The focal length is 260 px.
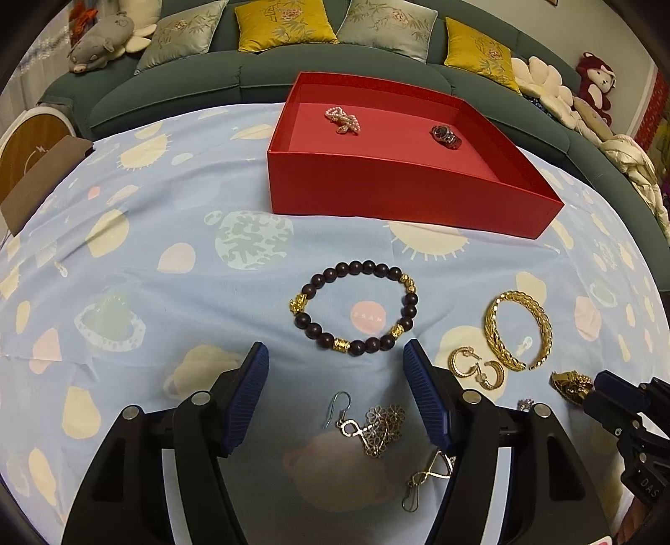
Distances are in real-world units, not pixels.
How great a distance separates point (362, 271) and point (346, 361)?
0.180ft

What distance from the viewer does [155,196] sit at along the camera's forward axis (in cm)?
17.3

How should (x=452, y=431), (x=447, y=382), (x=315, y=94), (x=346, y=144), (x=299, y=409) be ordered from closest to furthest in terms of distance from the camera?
(x=452, y=431) → (x=447, y=382) → (x=299, y=409) → (x=346, y=144) → (x=315, y=94)

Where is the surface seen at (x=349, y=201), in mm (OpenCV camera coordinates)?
(8, -51, 162)

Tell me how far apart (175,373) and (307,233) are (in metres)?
0.114

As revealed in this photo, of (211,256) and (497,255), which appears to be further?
(497,255)

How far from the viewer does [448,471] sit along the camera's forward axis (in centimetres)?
9.6

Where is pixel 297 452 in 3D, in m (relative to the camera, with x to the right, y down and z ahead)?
(-0.018, 0.077, 0.098)

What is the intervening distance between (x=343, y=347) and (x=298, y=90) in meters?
0.299

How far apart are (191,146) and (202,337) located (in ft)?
0.716

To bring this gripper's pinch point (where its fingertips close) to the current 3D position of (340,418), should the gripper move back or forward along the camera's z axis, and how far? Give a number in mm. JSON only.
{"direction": "back", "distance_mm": 21}

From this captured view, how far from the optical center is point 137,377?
0.102 metres

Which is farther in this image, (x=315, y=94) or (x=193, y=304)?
(x=315, y=94)

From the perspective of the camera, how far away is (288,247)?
0.157 metres

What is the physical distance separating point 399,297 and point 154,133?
361 millimetres

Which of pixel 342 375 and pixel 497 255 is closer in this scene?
pixel 342 375

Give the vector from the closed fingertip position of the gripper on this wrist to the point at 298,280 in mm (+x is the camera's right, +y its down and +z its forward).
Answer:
(-21, -35, 15)

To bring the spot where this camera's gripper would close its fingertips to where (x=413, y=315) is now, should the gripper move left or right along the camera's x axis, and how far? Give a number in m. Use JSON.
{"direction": "right", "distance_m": 0.043}

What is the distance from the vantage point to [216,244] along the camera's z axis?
15.4 cm

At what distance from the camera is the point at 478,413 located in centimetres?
6.5

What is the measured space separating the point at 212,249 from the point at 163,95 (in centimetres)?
89.9

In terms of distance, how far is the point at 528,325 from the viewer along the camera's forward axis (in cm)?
14.4

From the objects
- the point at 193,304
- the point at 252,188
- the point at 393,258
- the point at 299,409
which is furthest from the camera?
the point at 252,188

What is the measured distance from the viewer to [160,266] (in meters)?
0.142

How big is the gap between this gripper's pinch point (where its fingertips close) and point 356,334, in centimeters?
1.3

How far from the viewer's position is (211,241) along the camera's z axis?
15.6 centimetres

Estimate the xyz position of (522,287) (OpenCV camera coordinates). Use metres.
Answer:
(0.141, 0.005, 0.161)
